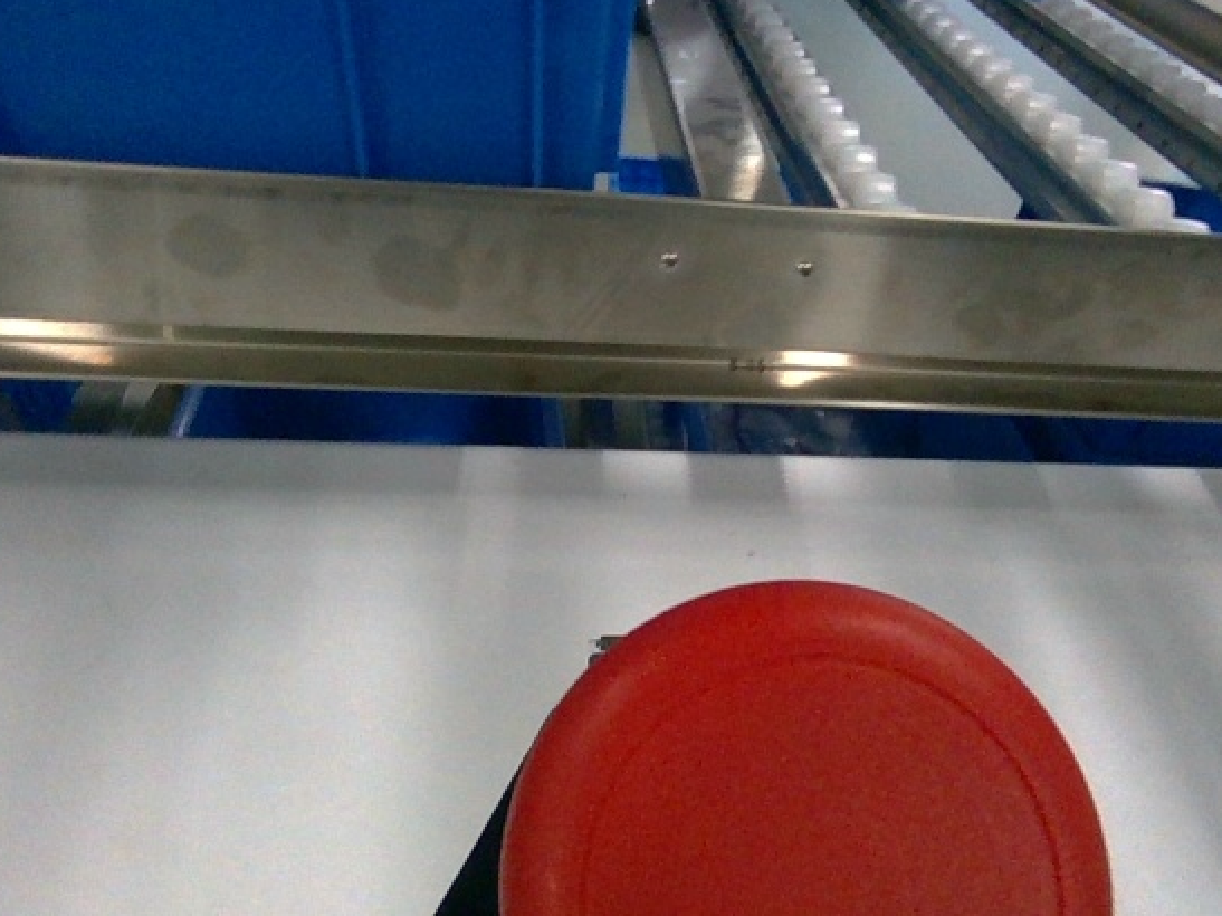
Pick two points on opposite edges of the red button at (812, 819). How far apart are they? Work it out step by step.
True size: about 4.1 cm
Endpoints: (508, 819), (1098, 819)
Size in the image = 1098 - 508 = 590 px
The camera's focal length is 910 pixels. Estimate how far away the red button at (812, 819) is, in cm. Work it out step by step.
Distance = focal length * true size / size in the image = 910 * 4.1 / 590 = 6.3 cm
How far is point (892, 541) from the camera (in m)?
0.49
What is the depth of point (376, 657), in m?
0.42
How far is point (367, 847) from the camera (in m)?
0.37
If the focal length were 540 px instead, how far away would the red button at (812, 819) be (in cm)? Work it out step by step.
Distance = focal length * true size / size in the image = 540 * 4.1 / 590 = 3.8 cm
